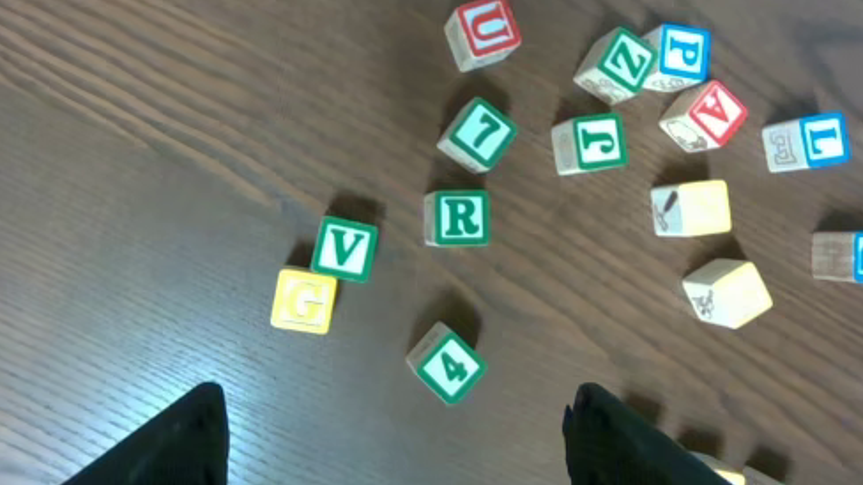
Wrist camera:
gap between jaw tips and the yellow-faced cube at (x=301, y=310)? -> Approx. 8 inches
Report the distance the green-framed cube at (x=478, y=138) lies ahead of the fingertips along the gripper's heading. -> Approx. 9 inches
Give the lateral move that would center the gripper on the green-framed cube at (x=478, y=138). -> Right: 2 inches
